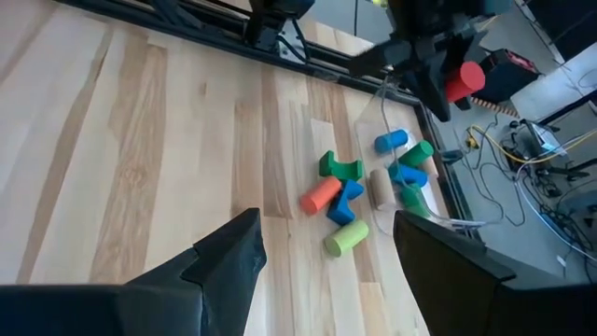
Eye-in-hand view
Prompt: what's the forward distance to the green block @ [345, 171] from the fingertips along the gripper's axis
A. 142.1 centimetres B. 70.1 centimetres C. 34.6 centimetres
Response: C

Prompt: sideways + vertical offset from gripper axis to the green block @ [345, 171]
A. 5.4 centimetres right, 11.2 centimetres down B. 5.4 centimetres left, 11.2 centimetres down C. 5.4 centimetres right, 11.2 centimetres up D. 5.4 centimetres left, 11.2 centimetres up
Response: A

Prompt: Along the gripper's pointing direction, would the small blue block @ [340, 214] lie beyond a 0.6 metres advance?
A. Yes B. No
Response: B

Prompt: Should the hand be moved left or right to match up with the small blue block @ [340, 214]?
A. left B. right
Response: B

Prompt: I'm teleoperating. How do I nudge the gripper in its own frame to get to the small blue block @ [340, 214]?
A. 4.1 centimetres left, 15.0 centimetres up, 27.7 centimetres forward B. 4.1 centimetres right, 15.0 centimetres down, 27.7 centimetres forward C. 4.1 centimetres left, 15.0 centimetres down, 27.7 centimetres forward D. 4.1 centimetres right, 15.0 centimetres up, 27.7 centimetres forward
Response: B

